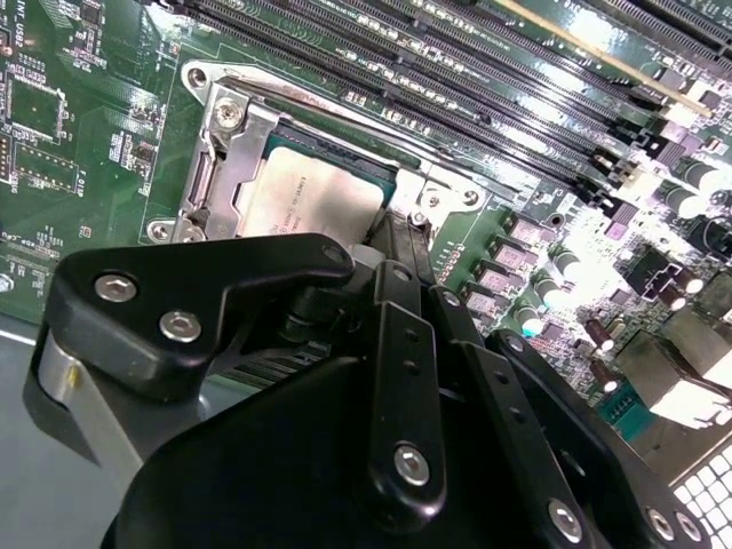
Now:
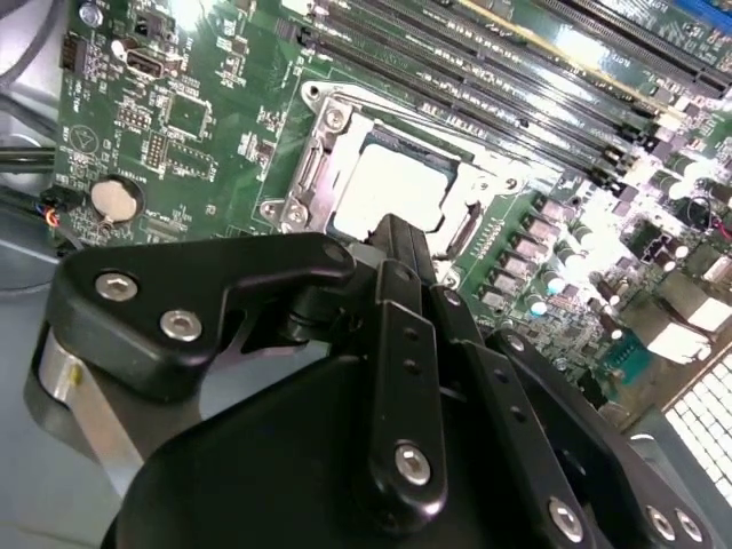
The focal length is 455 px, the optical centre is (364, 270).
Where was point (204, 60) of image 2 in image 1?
[45, 32]
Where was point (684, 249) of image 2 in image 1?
[698, 283]
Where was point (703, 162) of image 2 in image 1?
[725, 170]
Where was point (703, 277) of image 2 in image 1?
[723, 318]
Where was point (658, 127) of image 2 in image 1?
[665, 123]
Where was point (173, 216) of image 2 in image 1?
[38, 240]
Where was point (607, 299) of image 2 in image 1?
[599, 342]
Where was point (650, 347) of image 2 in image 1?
[652, 408]
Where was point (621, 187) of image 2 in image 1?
[615, 203]
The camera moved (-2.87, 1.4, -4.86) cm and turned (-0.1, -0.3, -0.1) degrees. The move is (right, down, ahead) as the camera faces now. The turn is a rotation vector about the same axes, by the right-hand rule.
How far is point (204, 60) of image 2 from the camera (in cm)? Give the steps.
In image 1: (45, 32)
Lens distortion: small
Without the rotation = (45, 32) rotated by (0.1, 0.3, 0.1) degrees = (49, 31)
Disparity in x = 49 - 204 = -155 px
Pixels from centre = 49 - 364 = -315 px
Depth = (focal length · move right - pixels from centre · move ahead) / disparity = (455 · (-2.87) - (-315) · (-4.86)) / (-155) = (-1305.85 - 1530.9) / (-155) = -2836.75 / (-155) = 18.3 cm
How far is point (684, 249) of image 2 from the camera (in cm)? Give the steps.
In image 1: (698, 283)
Lens distortion: small
Without the rotation = (698, 283) rotated by (0.1, 0.3, 0.1) degrees = (702, 283)
Disparity in y = 283 - 249 = 34 px
Pixels from centre = 283 - 270 = 13 px
Depth = (focal length · move down - pixels from centre · move ahead) / disparity = (455 · 1.4 - 13 · (-4.86)) / 34 = (637 - (-63.18)) / 34 = 700.18 / 34 = 20.6 cm
